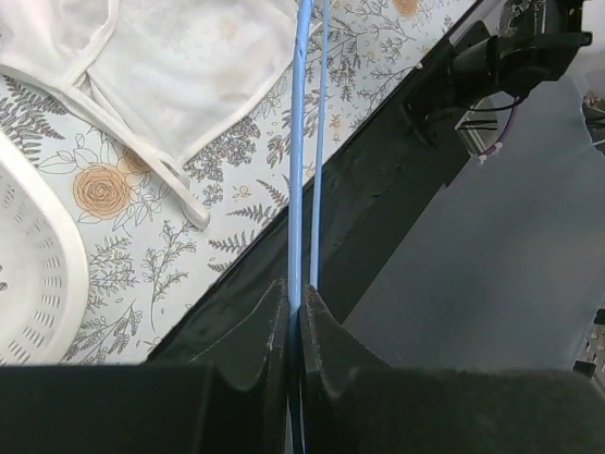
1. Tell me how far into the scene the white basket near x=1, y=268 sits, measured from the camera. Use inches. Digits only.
11.0
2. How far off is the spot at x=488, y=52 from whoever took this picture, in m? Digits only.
0.474
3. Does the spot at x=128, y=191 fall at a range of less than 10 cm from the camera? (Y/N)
N.
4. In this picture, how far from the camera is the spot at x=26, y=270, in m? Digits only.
0.283
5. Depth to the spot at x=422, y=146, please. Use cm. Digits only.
50.5
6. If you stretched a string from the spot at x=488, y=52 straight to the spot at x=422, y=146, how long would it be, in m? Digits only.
0.120
